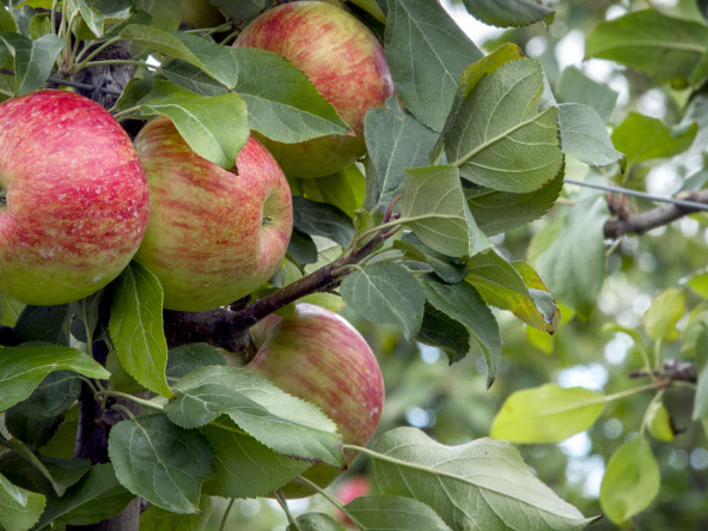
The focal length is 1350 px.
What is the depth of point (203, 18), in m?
0.645
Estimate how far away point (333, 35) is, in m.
0.572
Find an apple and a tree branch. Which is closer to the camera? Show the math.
Apple: at (47, 197), depth ~ 47.6 cm
Tree branch: at (248, 316), depth ~ 56.0 cm
Compare the depths: 47.6 < 56.0
Closer to the camera: apple
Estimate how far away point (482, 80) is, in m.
0.528
